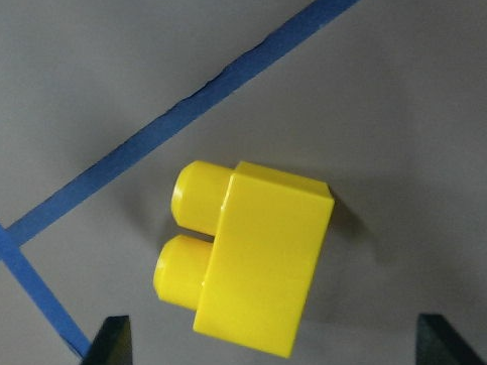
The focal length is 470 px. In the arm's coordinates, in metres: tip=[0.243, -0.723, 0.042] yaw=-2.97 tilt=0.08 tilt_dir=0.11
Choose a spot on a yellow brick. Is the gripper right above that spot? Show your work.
Yellow brick: at (252, 257)
Going straight down, the gripper lands at: (276, 310)
Gap right in the picture ≈ -0.009 m
Gap up in the picture ≈ 0.020 m
Picture right, in the arm's axes = (cos(yaw), sin(yaw)) = (cos(-2.97), sin(-2.97)) = (-0.985, -0.171)
Picture up, in the arm's axes = (-sin(yaw), cos(yaw)) = (0.171, -0.985)
Move = gap right × picture right + gap up × picture up = -0.009 × (-0.985, -0.171) + 0.020 × (0.171, -0.985) = (0.012, -0.018) m
Target = tip + move = (0.243, -0.723) + (0.012, -0.018) = (0.255, -0.741) m
Length of the move = √(0.012² + (-0.018)²) = 0.022 m
Lined up (within 0.02 m)? 0.022 ≥ 0.02, so no
